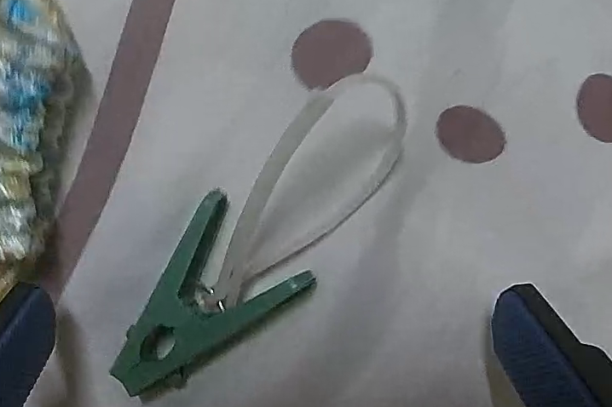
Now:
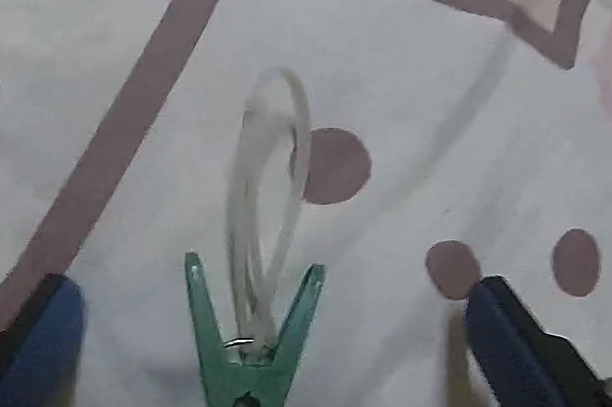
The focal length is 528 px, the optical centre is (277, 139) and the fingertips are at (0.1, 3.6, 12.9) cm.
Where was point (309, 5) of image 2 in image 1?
out of view
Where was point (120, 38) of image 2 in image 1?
out of view
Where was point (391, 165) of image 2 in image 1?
[391, 41]
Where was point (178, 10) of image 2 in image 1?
out of view
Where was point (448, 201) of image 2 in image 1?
[455, 64]
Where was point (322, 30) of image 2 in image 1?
out of view
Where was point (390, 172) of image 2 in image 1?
[391, 48]
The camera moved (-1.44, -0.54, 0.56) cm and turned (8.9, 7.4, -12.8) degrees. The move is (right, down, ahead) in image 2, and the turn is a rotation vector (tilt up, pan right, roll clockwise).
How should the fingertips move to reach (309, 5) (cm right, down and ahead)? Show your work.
In image 1: out of view, so can't triangulate
Depth ≈ 14.5 cm
Right of the camera = (x − centre x) × depth ÷ focal length = (309 − 277) × 14.5 ÷ 528 = 0.9 cm
Down from the camera = (y − centre y) × depth ÷ focal length = (5 − 139) × 14.5 ÷ 528 = -3.7 cm
Offset = (right, down, depth) − fingertips = (0.9, -3.7, 14.5) − (0.1, 3.6, 12.9) = (0.8, -7.3, 1.6) cm
Between the fingers? no
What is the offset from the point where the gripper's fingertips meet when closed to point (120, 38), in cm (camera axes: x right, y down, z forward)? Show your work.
In image 1: out of view, so can't triangulate
Depth ≈ 13.0 cm
Right of the camera ≈ -4.0 cm
Down from the camera ≈ -2.6 cm
Offset = (right, down, depth) − fingertips = (-4.0, -2.6, 13.0) − (0.1, 3.6, 12.9) = (-4.1, -6.2, 0.1) cm
Between the fingers? no
